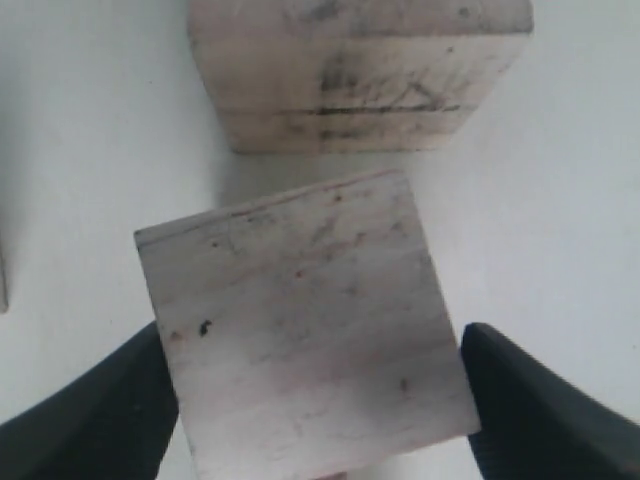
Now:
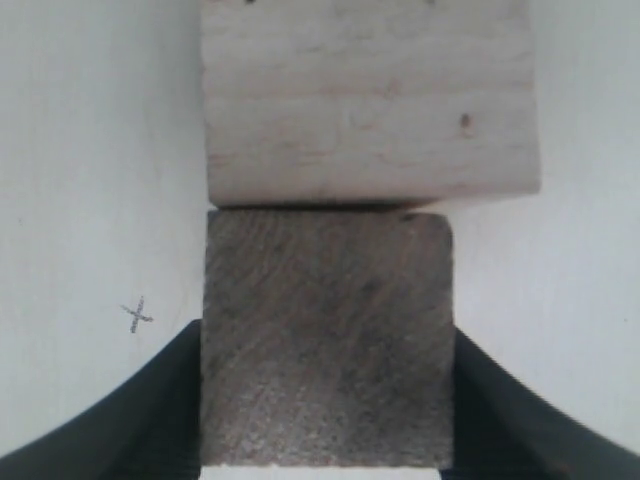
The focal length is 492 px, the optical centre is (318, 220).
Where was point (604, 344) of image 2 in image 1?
[609, 366]
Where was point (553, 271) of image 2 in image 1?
[555, 309]
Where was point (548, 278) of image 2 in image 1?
[552, 315]
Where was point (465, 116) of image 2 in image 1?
moved
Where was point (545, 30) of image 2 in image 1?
[514, 121]
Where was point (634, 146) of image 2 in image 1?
[602, 201]
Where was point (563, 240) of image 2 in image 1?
[558, 283]
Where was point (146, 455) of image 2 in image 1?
on the gripper
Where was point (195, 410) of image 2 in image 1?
on the gripper
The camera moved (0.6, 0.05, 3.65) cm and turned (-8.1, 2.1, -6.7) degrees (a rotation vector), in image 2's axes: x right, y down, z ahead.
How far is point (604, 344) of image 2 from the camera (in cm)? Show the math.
Same point in image 1: (609, 366)
Lens distortion: small
Without the rotation = (609, 366) rotated by (8.1, -2.1, 6.7) degrees = (562, 321)
Shift in x = 562 - 604 = -42 px
Pixels from centre = 562 - 318 = 244 px
Depth = (focal length * move right - pixels from centre * move ahead) / shift = (492 * 0.6 - 244 * 3.65) / (-42) = (295.2 - 890.6) / (-42) = -595.4 / (-42) = 14.2 cm
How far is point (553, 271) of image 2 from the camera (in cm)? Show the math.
Same point in image 1: (555, 309)
Lens distortion: small
Without the rotation = (555, 309) rotated by (8.1, -2.1, 6.7) degrees = (521, 263)
Shift in x = 521 - 553 = -32 px
Pixels from centre = 521 - 318 = 203 px
Depth = (focal length * move right - pixels from centre * move ahead) / shift = (492 * 0.6 - 203 * 3.65) / (-32) = (295.2 - 740.95) / (-32) = -445.75 / (-32) = 13.9 cm
